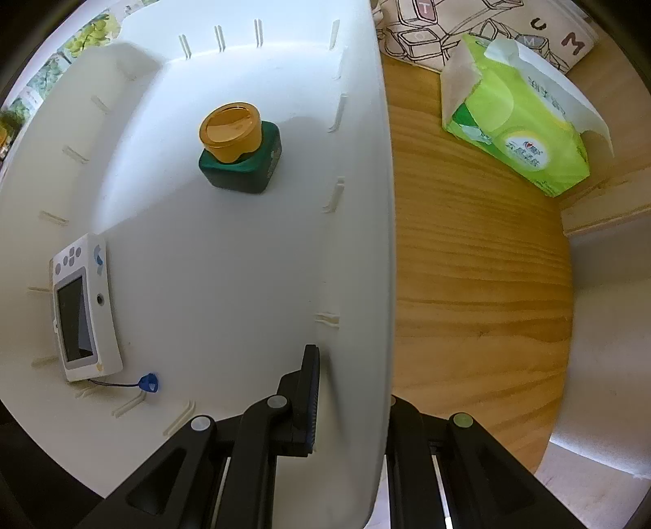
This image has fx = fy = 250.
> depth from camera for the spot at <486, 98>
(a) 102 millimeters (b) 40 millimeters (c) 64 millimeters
(a)
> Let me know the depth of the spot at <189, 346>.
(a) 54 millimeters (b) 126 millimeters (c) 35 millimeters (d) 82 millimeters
(b)
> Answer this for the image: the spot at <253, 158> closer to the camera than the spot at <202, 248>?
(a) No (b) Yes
(b)
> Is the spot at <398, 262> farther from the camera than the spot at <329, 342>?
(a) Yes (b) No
(a)
